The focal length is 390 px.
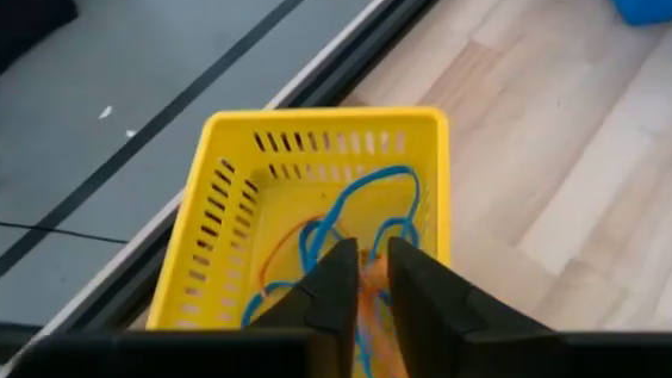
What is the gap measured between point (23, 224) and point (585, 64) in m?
1.660

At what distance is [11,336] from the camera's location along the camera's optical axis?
0.225 m

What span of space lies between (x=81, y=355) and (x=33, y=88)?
81.86 inches

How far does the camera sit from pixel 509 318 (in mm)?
61

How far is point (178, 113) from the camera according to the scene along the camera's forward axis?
1414 millimetres

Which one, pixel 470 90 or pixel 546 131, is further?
pixel 470 90

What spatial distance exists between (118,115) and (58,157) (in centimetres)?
26.4

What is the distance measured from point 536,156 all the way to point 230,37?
1.548 meters

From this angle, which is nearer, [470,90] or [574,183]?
[574,183]

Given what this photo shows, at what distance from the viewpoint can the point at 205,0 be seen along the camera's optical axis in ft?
5.487

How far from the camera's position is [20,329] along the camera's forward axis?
23.0 centimetres

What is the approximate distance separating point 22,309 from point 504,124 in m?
1.505

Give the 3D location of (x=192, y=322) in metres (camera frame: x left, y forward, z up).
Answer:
(0.064, 0.170, -0.059)

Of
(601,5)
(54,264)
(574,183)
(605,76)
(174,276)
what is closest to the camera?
(174,276)

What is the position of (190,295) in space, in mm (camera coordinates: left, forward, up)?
(64, 169, -47)

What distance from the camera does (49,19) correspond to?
1712mm

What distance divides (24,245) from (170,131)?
61.1 centimetres

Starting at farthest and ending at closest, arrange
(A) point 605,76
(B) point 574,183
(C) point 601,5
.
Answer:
1. (C) point 601,5
2. (A) point 605,76
3. (B) point 574,183

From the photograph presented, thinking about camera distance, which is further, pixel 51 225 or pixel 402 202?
pixel 51 225

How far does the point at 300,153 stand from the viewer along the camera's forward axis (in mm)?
196

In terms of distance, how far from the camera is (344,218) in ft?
0.694

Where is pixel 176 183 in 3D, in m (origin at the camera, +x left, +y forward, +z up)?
(0.527, 1.281, 0.019)

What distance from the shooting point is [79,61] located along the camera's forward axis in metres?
1.654
